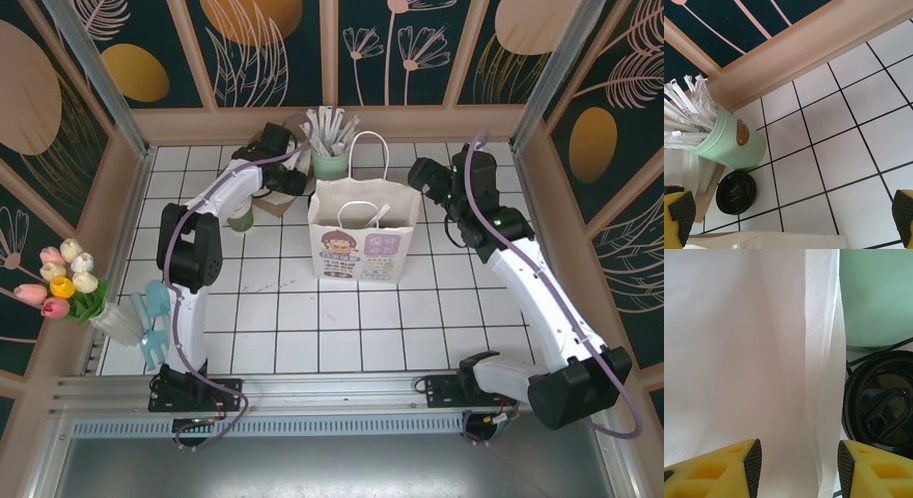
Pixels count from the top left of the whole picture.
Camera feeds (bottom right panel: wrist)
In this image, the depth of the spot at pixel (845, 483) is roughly 81 millimeters.
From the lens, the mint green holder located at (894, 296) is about 82 millimeters away.
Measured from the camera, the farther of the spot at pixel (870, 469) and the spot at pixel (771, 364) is the spot at pixel (771, 364).
